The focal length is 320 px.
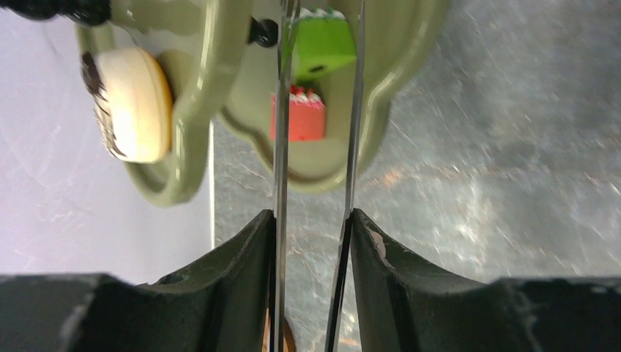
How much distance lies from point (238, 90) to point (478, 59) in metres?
0.247

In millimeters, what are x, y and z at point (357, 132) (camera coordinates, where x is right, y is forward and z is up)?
(31, 240, 34)

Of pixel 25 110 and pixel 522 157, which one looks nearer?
pixel 522 157

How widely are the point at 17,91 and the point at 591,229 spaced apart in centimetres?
50.5

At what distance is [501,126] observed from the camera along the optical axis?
0.190 m

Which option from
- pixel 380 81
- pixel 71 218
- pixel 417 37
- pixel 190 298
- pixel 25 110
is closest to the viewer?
pixel 190 298

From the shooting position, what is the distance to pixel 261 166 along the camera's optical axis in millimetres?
360

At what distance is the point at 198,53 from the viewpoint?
130mm

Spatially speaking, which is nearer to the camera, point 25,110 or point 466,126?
point 466,126

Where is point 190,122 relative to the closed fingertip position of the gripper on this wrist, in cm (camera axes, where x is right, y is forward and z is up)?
(-6.0, 0.6, 4.5)

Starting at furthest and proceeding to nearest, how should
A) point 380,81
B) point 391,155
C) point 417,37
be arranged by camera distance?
point 391,155
point 380,81
point 417,37

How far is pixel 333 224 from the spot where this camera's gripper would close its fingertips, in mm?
154

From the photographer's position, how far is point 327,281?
12.59 inches

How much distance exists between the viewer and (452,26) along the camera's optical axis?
19.8 centimetres

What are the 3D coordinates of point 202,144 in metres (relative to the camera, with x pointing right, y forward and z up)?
(-0.060, 0.167, 0.017)

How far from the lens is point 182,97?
15.0 centimetres

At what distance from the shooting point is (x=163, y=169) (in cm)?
19.6

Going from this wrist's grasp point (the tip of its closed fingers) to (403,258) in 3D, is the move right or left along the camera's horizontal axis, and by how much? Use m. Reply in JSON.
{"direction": "right", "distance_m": 0.026}

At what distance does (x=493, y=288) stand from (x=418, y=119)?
0.675 feet

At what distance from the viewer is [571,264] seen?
179 millimetres

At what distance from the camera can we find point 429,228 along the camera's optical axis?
0.768 ft

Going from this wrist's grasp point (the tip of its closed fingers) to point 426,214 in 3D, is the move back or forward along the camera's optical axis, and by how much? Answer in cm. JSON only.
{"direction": "forward", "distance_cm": 8.5}

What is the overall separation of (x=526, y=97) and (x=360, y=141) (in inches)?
4.29

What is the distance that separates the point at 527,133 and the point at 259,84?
9.50 inches

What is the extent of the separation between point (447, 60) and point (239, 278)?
0.193m

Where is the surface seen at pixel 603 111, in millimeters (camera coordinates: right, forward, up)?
(145, 158, 33)
